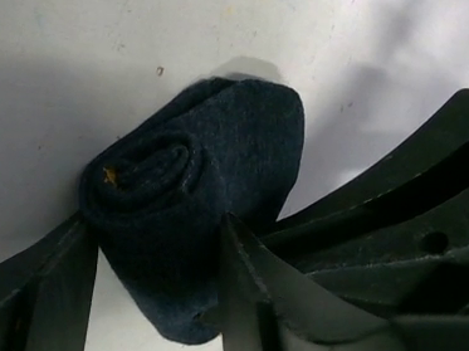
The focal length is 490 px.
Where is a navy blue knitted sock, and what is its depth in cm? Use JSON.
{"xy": [218, 152], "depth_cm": 15.6}
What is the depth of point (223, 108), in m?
0.157
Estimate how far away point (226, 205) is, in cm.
15.7
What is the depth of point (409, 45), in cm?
24.5
